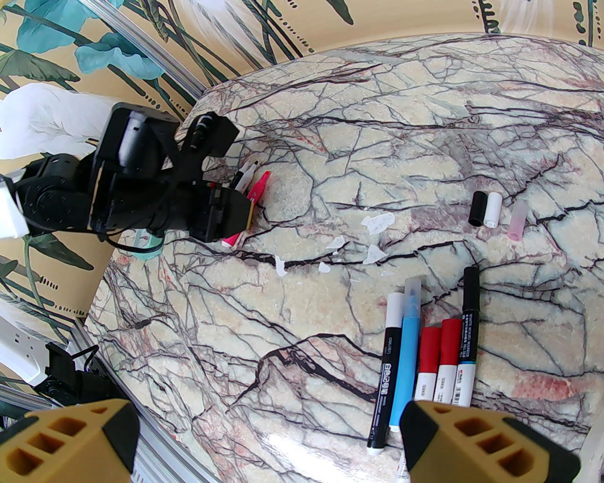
> In the camera's view, which direction should the gripper travel to reach the white cap seen at (493, 202), left or right?
right
> If arms enter from the left and right edges of the photo and the nearer arm always does the grasp, should the left arm take the pale pink pen cap seen at (521, 208)?
no
